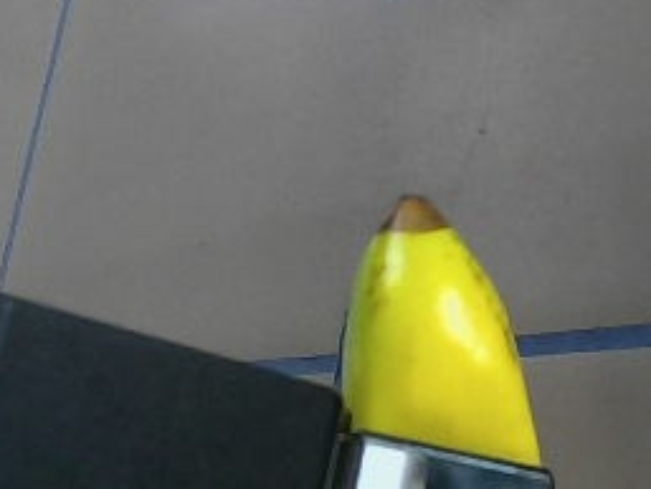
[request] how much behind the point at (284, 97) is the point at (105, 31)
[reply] approximately 21.1cm
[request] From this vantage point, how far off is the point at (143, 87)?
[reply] approximately 84.4cm
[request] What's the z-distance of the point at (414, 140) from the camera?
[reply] approximately 60.5cm
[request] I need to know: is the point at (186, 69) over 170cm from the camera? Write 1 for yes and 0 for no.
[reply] 0
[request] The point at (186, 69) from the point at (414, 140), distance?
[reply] approximately 25.0cm
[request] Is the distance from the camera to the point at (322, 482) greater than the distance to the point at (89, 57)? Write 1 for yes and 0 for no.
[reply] 0
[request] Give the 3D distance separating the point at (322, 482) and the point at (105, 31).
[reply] approximately 79.6cm
